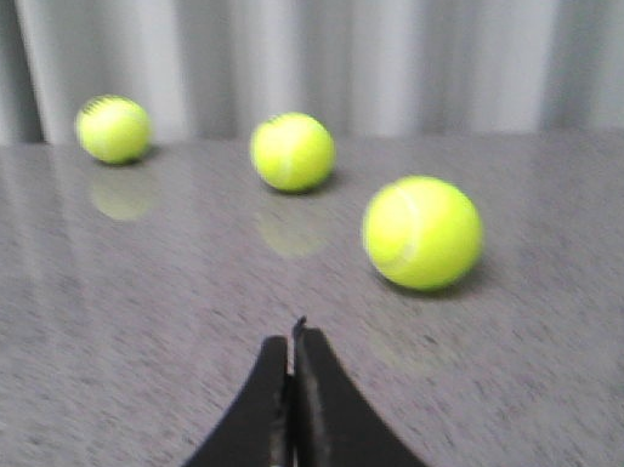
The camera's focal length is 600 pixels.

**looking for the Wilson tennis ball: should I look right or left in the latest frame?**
left

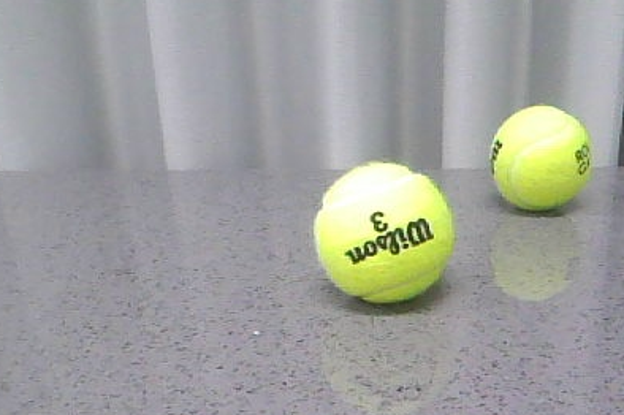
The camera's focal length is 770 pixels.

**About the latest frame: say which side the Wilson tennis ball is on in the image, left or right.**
right

